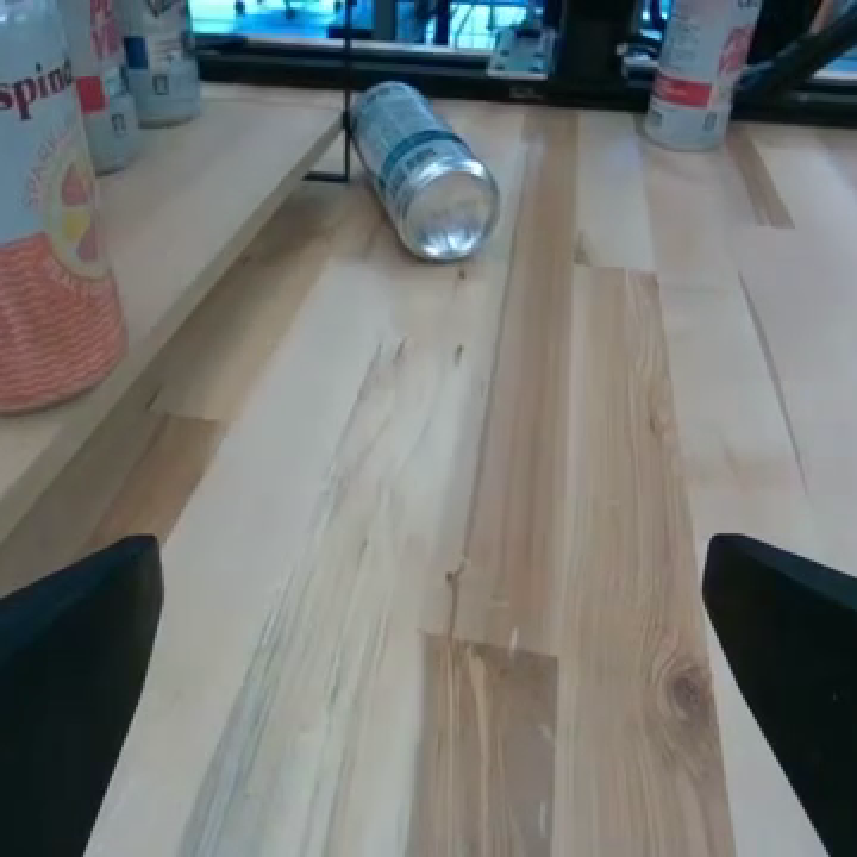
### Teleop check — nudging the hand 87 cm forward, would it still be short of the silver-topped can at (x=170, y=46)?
Nope.

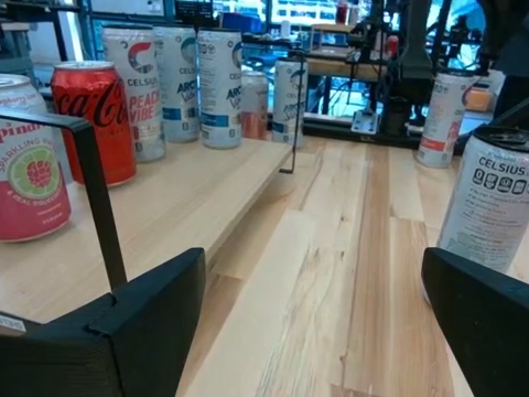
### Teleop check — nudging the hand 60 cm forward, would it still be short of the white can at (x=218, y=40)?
Nope.

